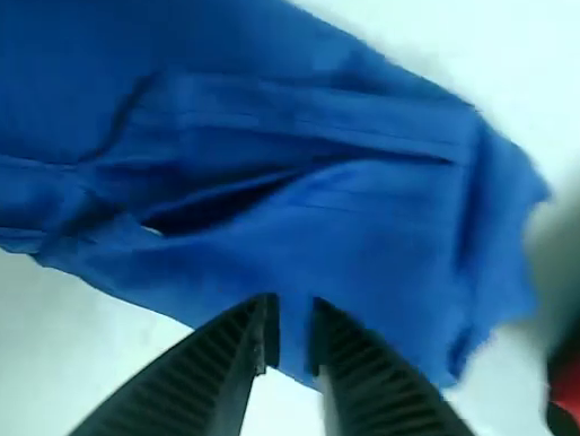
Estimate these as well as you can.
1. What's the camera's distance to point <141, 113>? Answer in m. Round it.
~0.17 m.
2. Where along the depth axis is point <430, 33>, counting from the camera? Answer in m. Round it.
~0.17 m.
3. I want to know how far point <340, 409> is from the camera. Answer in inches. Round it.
~4 in.
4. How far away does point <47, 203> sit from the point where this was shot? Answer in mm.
~180 mm.
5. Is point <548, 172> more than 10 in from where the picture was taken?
No.
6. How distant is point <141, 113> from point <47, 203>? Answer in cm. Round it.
~5 cm.
